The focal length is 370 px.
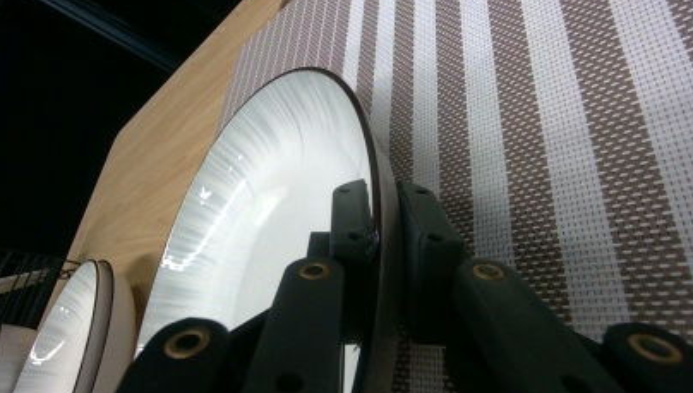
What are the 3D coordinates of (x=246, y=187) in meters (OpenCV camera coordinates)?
(-0.055, -0.005, 0.205)

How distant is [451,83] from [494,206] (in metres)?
0.06

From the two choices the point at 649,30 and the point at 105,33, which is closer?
the point at 649,30

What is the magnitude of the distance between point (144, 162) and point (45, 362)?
0.23m

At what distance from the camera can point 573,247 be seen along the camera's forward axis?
9.2 centimetres

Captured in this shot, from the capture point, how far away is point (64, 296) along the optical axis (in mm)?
317

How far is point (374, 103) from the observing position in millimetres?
170

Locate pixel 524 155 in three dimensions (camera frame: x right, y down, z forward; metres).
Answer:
(0.052, -0.012, 0.110)

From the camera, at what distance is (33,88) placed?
1.10 meters

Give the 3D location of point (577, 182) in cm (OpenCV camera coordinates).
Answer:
(6.0, -0.4, 9.7)

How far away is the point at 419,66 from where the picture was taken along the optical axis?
0.16 metres

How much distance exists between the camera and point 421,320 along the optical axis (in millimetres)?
77

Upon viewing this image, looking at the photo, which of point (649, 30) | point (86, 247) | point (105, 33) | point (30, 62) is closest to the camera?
point (649, 30)

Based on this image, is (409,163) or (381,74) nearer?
(409,163)

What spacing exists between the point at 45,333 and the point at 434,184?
0.37 meters

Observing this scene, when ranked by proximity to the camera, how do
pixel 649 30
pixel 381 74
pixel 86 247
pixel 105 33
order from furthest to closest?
pixel 105 33, pixel 86 247, pixel 381 74, pixel 649 30

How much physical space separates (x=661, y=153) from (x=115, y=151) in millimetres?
723

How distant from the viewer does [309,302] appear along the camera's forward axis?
6.4 cm

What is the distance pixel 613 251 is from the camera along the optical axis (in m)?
0.09

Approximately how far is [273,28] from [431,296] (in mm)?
282

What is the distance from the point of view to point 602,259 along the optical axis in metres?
0.09

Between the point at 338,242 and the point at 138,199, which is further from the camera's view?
the point at 138,199

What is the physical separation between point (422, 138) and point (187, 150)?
0.883 feet
